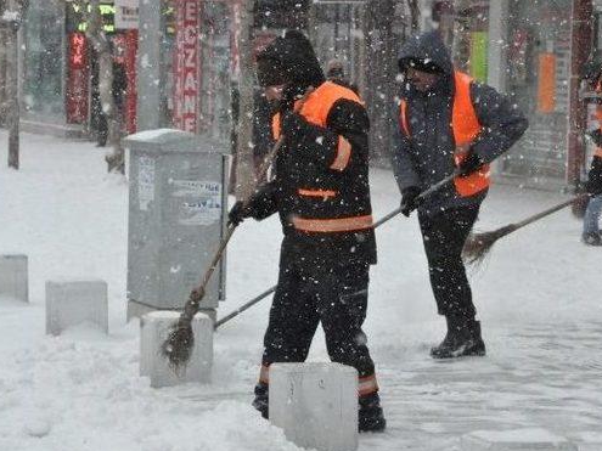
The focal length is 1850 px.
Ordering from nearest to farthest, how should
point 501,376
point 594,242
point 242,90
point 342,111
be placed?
point 342,111
point 501,376
point 594,242
point 242,90

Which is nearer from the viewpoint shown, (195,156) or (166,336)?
(166,336)

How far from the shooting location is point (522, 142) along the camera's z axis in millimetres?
24553

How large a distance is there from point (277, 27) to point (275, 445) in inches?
791

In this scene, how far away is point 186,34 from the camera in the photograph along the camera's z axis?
31.3m

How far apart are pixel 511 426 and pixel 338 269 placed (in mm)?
1076

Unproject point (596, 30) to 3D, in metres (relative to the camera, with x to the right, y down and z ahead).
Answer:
(3.52, -2.32, 22.10)

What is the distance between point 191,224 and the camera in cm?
1065

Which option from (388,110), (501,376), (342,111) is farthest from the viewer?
(388,110)

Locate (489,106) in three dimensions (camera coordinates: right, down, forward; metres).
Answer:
(0.96, -0.61, 9.45)

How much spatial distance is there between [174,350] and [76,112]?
106ft

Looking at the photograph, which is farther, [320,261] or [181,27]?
[181,27]

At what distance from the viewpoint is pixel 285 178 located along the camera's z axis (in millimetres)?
7866

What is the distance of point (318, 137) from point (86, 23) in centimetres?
1914

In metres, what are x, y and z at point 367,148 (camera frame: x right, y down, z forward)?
(0.28, -0.32, 7.77)

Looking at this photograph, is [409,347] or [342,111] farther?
[409,347]

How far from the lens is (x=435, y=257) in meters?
9.71

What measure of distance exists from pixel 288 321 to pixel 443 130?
2030mm

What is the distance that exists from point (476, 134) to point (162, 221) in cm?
207

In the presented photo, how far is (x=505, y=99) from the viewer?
946cm

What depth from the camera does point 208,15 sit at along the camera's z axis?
3103 cm

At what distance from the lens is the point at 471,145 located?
9.41 meters

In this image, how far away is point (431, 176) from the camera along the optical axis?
9.67m
